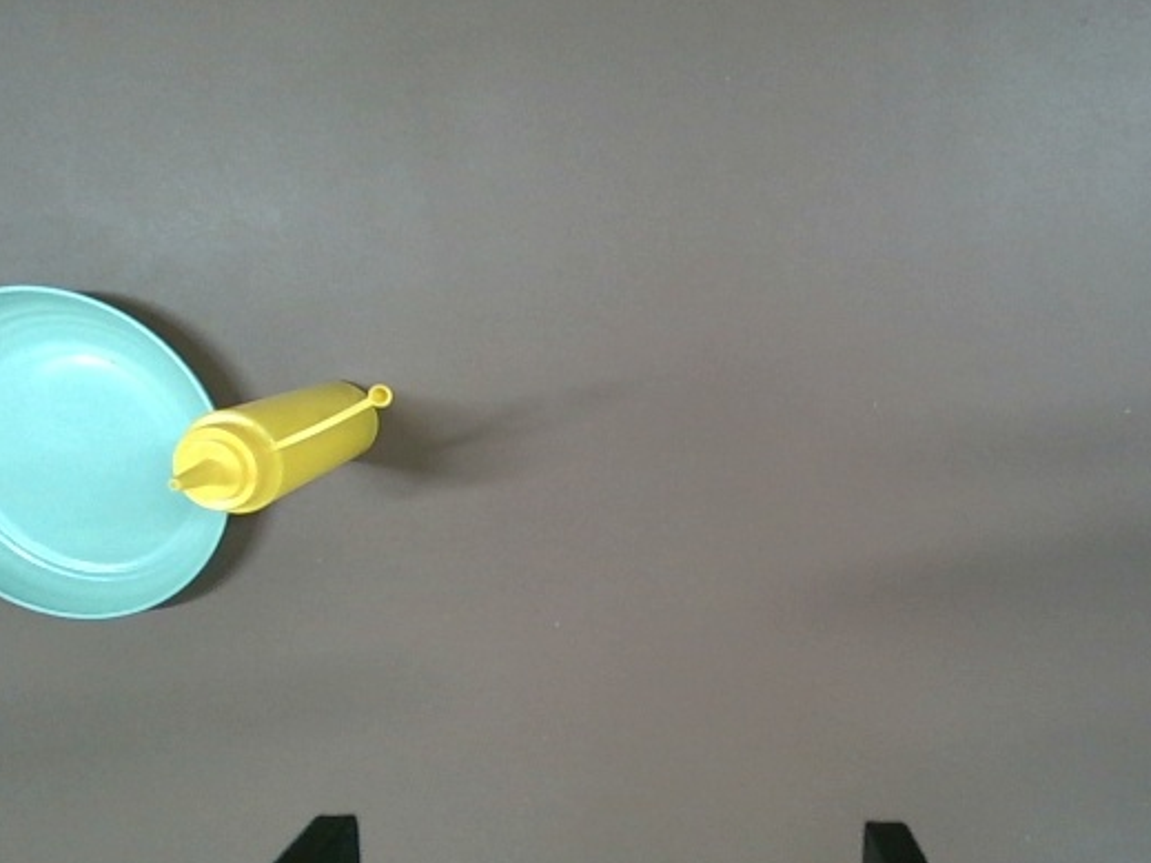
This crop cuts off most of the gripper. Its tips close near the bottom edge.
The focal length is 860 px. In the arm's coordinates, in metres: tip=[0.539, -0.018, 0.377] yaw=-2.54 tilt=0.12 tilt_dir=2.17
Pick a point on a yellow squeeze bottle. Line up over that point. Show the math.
Yellow squeeze bottle: pixel (242, 455)
Spot straight below the gripper: (651, 479)
Error right in the picture ≈ -0.176 m
Error up in the picture ≈ 0.041 m
Picture right, in the arm's axes = (cos(yaw), sin(yaw)) = (cos(-2.54), sin(-2.54)) = (-0.824, -0.566)
Picture up, in the arm's axes = (-sin(yaw), cos(yaw)) = (0.566, -0.824)
Move = error right · picture right + error up · picture up = -0.176 · (-0.824, -0.566) + 0.041 · (0.566, -0.824) = (0.168, 0.066) m
Goal = tip + move = (0.539, -0.018) + (0.168, 0.066) = (0.707, 0.048) m
Distance to move = √(0.168² + 0.066²) = 0.180 m
Lined up to begin with (within 0.02 m)? 0.180 ≥ 0.02, so no
